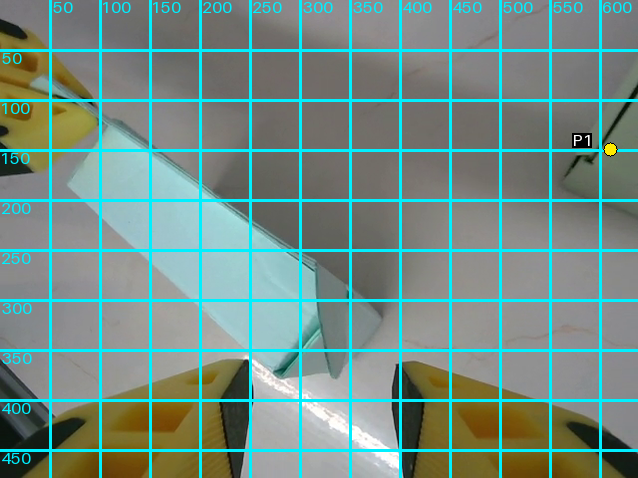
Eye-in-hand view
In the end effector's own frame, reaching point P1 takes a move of 12.0 cm right, 3.3 cm up and 9.3 cm forward.
